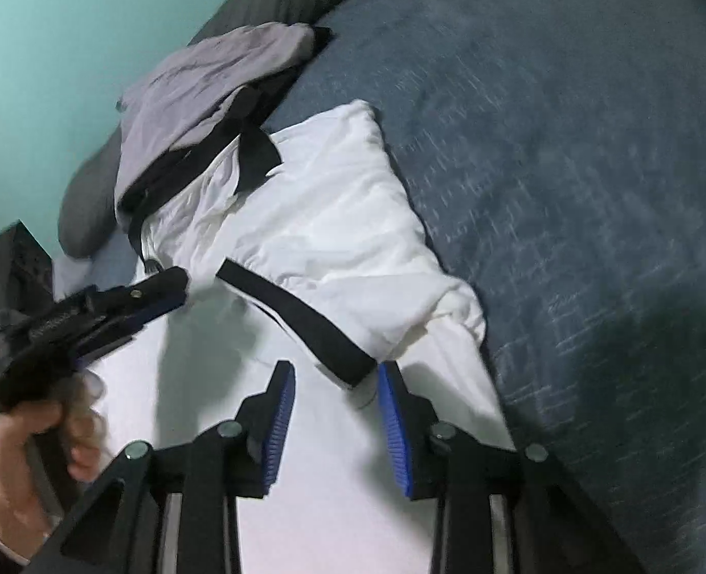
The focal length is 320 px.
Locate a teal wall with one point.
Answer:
(31, 42)

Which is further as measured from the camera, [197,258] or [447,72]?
[197,258]

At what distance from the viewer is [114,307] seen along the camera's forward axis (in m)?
0.14

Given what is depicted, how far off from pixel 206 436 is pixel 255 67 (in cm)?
50.2

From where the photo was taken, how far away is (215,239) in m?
0.27

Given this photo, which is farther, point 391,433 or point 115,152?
point 115,152

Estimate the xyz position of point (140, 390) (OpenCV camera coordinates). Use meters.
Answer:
(-0.223, 0.110, 0.261)

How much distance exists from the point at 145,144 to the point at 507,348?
0.59 metres

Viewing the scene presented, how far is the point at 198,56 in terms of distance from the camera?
47.3 centimetres

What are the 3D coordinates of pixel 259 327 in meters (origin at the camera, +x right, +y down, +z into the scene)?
(-0.060, 0.026, 0.192)

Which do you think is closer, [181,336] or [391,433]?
[391,433]

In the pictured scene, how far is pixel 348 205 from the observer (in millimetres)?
176

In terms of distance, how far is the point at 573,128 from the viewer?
121 millimetres

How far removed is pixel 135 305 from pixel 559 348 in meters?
0.22

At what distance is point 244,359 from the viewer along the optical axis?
187 millimetres

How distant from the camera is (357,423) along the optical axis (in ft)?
0.42

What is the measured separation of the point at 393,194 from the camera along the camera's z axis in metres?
0.16

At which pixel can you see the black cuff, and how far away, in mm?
(297, 318), 165 mm

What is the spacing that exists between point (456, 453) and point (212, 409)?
0.563 ft
